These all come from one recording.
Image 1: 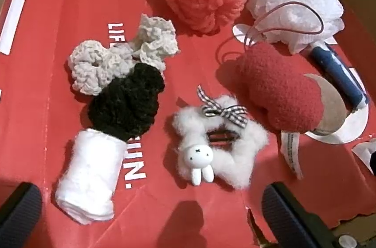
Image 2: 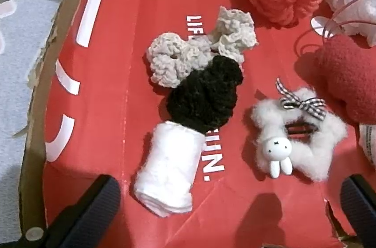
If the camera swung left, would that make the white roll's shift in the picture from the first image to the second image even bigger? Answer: yes
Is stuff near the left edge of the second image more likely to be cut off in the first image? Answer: yes
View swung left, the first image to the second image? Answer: yes
